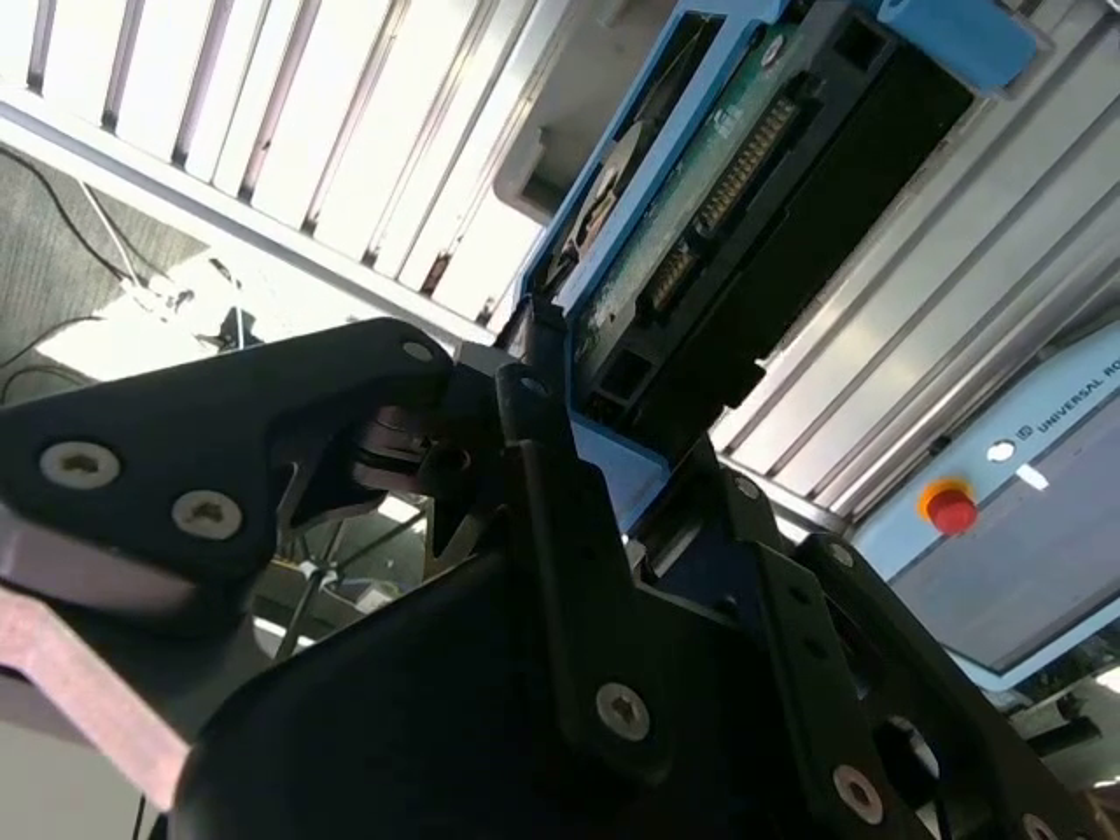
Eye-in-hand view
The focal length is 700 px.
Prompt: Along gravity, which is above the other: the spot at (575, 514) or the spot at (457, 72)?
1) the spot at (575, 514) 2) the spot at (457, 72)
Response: 1

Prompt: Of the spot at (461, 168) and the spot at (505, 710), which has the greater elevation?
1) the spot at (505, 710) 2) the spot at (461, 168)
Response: 1

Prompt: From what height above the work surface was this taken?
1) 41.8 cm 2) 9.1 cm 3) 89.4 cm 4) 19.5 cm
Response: 1

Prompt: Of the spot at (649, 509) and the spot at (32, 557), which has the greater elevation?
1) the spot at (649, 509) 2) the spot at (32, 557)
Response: 2

